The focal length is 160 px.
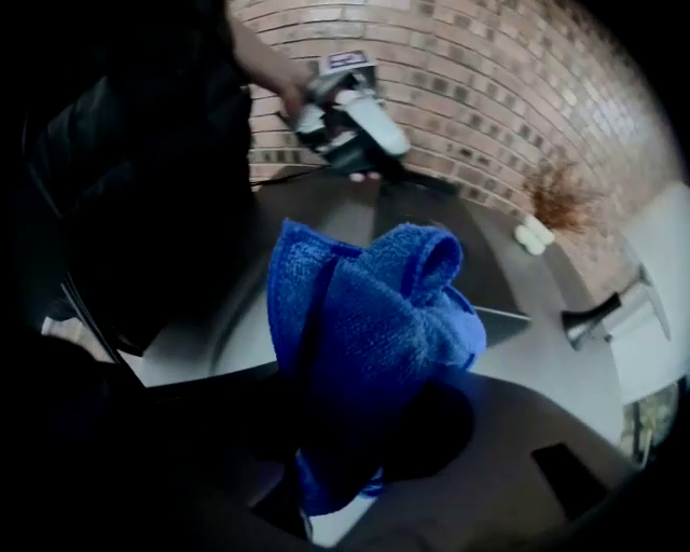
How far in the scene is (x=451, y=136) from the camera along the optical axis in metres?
0.37

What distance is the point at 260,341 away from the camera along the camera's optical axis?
0.14 m

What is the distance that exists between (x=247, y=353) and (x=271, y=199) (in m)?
0.29

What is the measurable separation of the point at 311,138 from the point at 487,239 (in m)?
0.40

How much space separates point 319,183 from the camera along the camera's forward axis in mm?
355

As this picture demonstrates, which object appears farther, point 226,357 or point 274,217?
point 274,217

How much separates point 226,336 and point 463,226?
1.470 feet

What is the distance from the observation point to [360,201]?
31.6 centimetres

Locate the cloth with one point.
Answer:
[377, 322]

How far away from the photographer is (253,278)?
18.5cm

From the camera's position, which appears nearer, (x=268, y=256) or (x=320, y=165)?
(x=268, y=256)

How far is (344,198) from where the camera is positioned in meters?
0.32

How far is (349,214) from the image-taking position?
28.3cm

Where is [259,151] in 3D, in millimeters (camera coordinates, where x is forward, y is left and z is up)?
(502, 337, 474)

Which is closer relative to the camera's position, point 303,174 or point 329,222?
point 329,222

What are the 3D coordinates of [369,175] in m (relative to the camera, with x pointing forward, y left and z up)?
(0.212, -0.034, 0.141)

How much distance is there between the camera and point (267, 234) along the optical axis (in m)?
0.23

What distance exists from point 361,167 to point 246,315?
0.776ft
